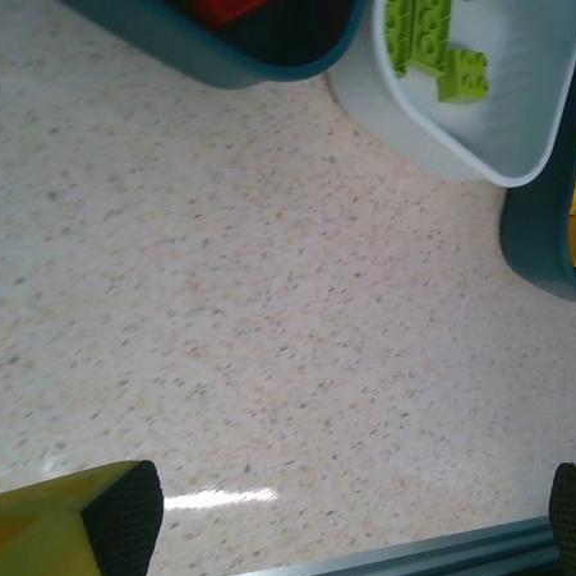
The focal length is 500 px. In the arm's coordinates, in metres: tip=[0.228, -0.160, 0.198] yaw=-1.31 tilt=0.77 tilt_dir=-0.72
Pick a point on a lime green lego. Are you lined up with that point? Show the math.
Lime green lego: at (464, 83)
Where the gripper would land if lowered straight down: (115, 353)
Error right in the image ≈ 0.218 m
Error up in the image ≈ 0.169 m
Image right, in the arm's axes = (cos(yaw), sin(yaw)) = (cos(-1.31), sin(-1.31)) = (0.258, -0.966)
Image up, in the arm's axes = (-sin(yaw), cos(yaw)) = (0.966, 0.258)
Move = error right × image right + error up × image up = 0.218 × (0.258, -0.966) + 0.169 × (0.966, 0.258) = (0.219, -0.167) m
Target = tip + move = (0.228, -0.160) + (0.219, -0.167) = (0.447, -0.327) m
Length of the move = √(0.219² + (-0.167)²) = 0.275 m
Lined up (within 0.02 m)? 0.275 ≥ 0.02, so no
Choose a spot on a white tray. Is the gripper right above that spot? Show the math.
White tray: at (497, 139)
Where the gripper would land if lowered straight down: (115, 353)
Error right in the image ≈ 0.253 m
Error up in the image ≈ 0.135 m
Image right, in the arm's axes = (cos(yaw), sin(yaw)) = (cos(-1.31), sin(-1.31)) = (0.258, -0.966)
Image up, in the arm's axes = (-sin(yaw), cos(yaw)) = (0.966, 0.258)
Move = error right × image right + error up × image up = 0.253 × (0.258, -0.966) + 0.135 × (0.966, 0.258) = (0.196, -0.210) m
Target = tip + move = (0.228, -0.160) + (0.196, -0.210) = (0.424, -0.370) m
Length of the move = √(0.196² + (-0.210)²) = 0.287 m
Lined up (within 0.02 m)? 0.287 ≥ 0.02, so no
